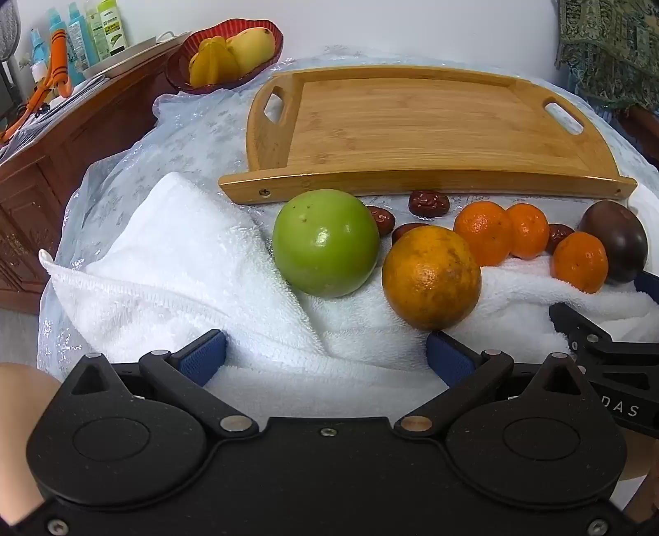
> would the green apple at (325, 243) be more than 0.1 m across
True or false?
False.
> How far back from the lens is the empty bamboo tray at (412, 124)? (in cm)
Approximately 26.8 cm.
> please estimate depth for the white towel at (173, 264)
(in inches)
Approximately 6.7 in.
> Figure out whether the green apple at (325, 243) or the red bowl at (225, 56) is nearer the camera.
The green apple.
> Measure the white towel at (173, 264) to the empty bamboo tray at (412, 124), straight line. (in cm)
Approximately 24.0 cm.
